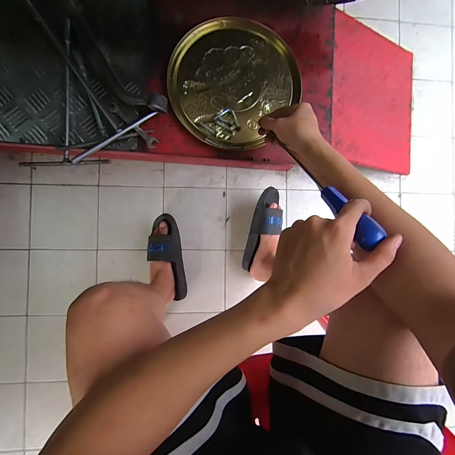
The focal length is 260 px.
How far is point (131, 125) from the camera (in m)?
0.499
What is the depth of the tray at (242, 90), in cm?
52.6
